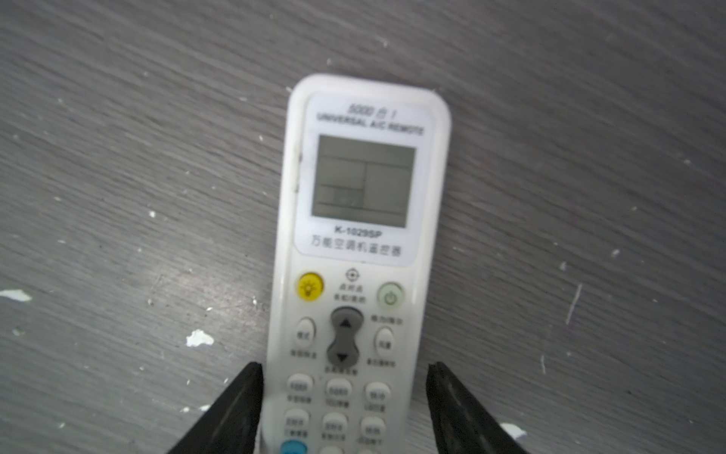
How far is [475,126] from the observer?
9.6cm

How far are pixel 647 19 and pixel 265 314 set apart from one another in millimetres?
177

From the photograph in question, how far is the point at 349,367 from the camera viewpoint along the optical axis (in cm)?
8.2

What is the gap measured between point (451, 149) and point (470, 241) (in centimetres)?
3.5

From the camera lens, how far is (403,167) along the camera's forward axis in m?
0.077

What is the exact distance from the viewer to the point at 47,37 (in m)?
0.091

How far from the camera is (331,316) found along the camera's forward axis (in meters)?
0.080

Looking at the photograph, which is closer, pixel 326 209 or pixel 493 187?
pixel 326 209

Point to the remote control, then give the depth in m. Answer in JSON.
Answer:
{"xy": [366, 177], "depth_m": 0.077}

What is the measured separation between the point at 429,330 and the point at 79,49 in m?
0.165

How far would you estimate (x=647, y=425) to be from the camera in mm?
111

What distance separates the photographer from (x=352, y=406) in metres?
0.084

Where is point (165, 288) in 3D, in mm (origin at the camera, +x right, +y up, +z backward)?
(-72, -22, -101)

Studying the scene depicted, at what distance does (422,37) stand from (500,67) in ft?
0.101

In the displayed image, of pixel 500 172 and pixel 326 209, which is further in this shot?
pixel 500 172

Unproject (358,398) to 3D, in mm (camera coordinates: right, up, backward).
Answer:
(4, -52, -83)

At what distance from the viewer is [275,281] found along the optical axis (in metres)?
0.081
